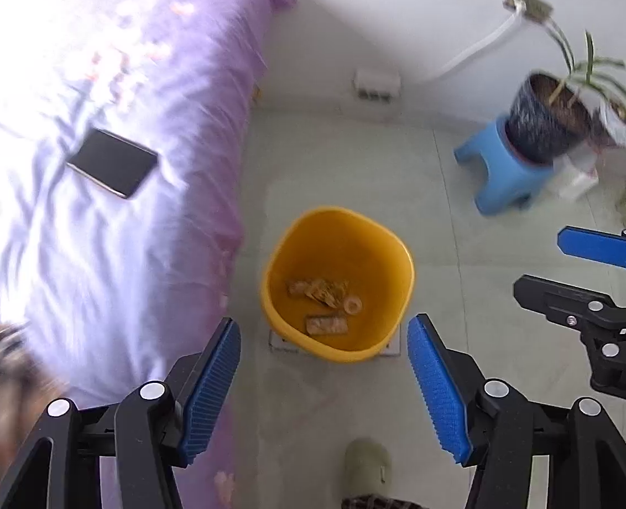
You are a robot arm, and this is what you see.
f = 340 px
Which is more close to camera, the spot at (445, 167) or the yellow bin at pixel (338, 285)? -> The yellow bin at pixel (338, 285)
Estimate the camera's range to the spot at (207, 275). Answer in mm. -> 413mm
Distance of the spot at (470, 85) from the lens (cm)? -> 93.8cm
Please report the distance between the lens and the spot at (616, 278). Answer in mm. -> 996mm
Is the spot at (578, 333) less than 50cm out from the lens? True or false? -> False
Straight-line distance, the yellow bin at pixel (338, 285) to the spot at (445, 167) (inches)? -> 25.5in
